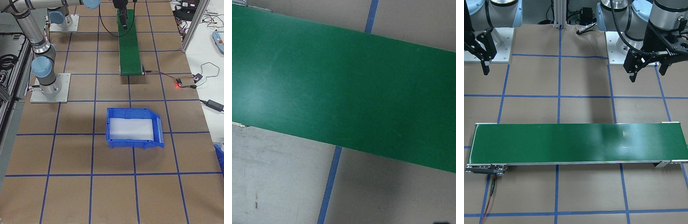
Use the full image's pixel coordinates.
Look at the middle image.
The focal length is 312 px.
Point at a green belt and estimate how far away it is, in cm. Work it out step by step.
Location: (362, 100)
Edge pixels: (345, 146), (369, 33)
Size in pixels = sqrt((369 - 345)^2 + (146 - 33)^2) = 116 px
Physical size ≈ 14.7 cm
Distance from the camera = focal length * physical size / size in pixels = 312 * 14.7 / 116 = 39.5 cm
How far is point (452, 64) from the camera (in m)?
0.391
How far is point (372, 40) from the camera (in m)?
0.395
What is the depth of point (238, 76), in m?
0.407
